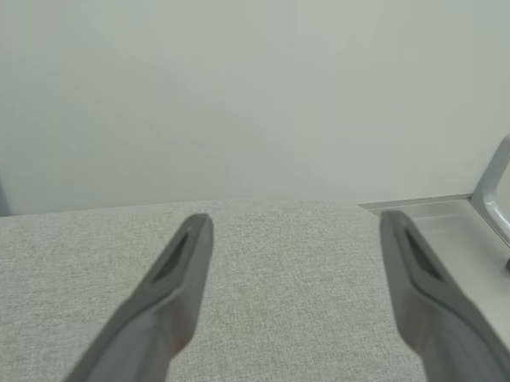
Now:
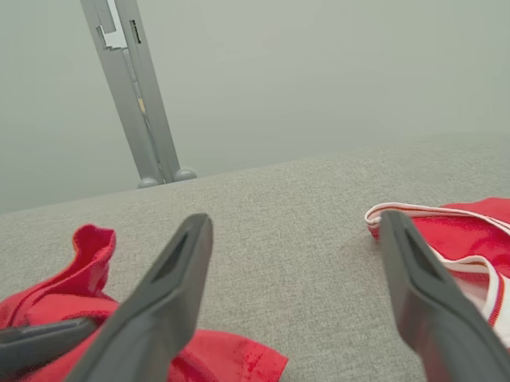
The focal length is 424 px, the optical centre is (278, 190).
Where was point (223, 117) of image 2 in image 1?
[31, 94]
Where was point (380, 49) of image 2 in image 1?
[255, 46]
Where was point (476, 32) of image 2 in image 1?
[373, 47]
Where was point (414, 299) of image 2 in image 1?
on the gripper
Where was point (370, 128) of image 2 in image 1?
[232, 135]
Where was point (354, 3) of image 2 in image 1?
out of view
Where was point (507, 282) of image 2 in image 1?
out of view
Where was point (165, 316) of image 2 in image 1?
on the gripper
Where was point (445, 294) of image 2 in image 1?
on the gripper
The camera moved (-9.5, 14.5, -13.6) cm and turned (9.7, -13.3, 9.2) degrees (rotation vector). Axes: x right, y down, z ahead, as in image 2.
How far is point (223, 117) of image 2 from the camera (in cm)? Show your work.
Match in image 1: (31, 94)
Lens distortion: small
With the camera's turn undone = (31, 94) rotated by (-9.7, 13.3, -9.2) degrees = (146, 202)
Parallax in y = 202 − 117 = 85 px
Pixels from centre = 202 − 190 = 12 px
Depth = (focal length × move down − pixels from centre × move ahead) / parallax = (424 × 14.5 − 12 × (-13.6)) / 85 = (6148 − (-163.2)) / 85 = 6311.2 / 85 = 74.2 cm
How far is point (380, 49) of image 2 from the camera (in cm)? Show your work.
Match in image 1: (255, 46)
Lens distortion: small
With the camera's turn undone = (255, 46) rotated by (-9.7, 13.3, -9.2) degrees = (336, 119)
Parallax in y = 119 − 49 = 70 px
Pixels from centre = 119 − 190 = -71 px
Depth = (focal length × move down − pixels from centre × move ahead) / parallax = (424 × 14.5 − (-71) × (-13.6)) / 70 = (6148 − 965.6) / 70 = 5182.4 / 70 = 74.0 cm
